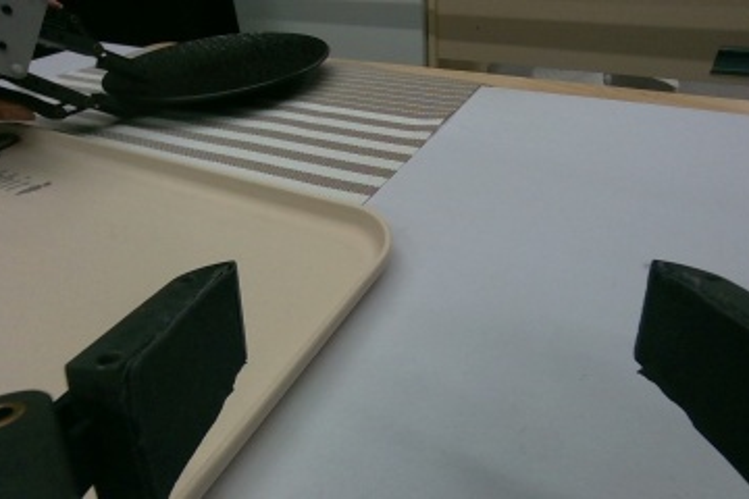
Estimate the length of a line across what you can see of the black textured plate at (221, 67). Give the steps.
Real size ≈ 19.8 cm
Opposite edges: (105, 86), (327, 49)
Apparent size = √((327 - 105)² + (86 - 49)²) = 225 px
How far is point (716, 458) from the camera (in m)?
0.138
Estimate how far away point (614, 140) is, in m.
0.306
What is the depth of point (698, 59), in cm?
114.3
